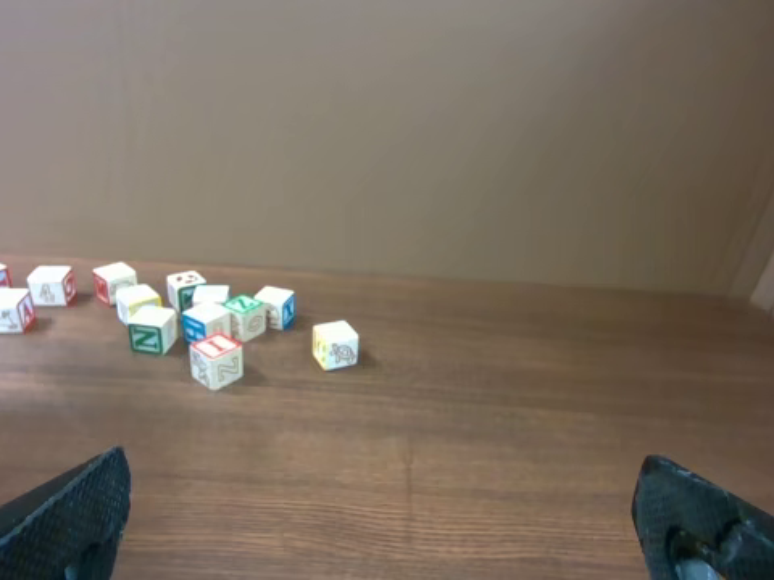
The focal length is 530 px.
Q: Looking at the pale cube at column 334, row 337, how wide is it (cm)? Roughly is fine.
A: 4 cm
